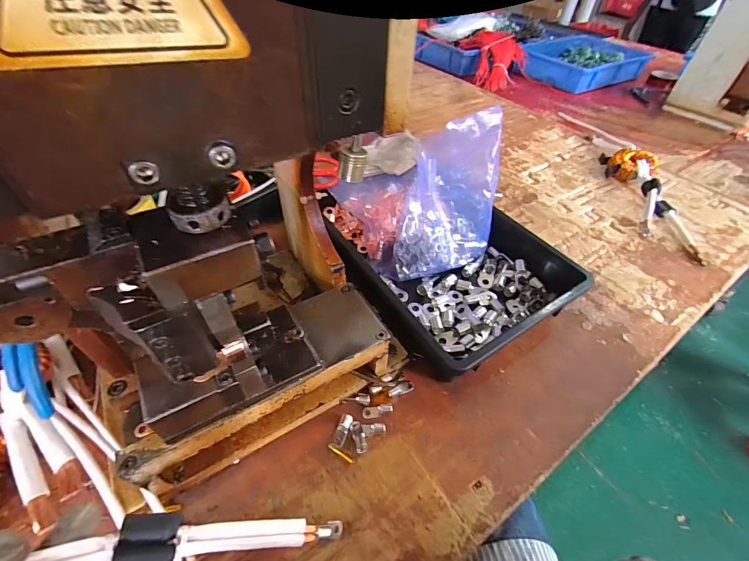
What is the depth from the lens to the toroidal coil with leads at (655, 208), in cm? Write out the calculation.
Opposite edges: (602, 153), (704, 265)
Real span across the view ≈ 28.2 cm
Span in the image = √((704 - 602)² + (265 - 153)²) = 151 px
Focal length ≈ 350 px
Distance = focal length × real span / span in the image = 350 × 28.2 / 151 = 65.4 cm
